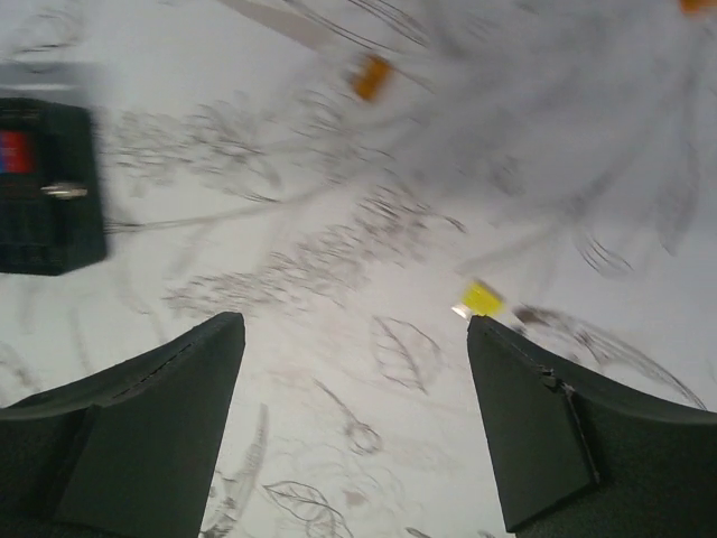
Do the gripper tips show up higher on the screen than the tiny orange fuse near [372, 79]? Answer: no
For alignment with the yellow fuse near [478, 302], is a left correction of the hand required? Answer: no
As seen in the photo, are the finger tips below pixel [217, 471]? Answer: no
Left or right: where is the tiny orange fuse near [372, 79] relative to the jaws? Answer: right
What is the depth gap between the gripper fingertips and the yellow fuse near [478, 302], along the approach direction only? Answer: approx. 2 inches
